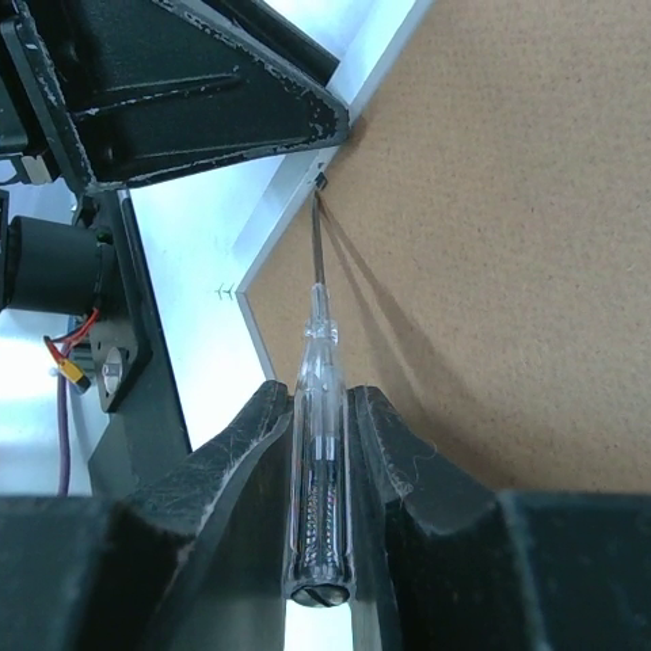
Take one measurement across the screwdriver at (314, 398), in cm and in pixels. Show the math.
True size ≈ 1.2 cm
Opposite edges: (294, 398), (346, 398)
Size in the image = 346 − 294 = 52 px
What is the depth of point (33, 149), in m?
0.17
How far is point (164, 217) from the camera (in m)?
0.36
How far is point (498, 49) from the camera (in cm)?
14.9
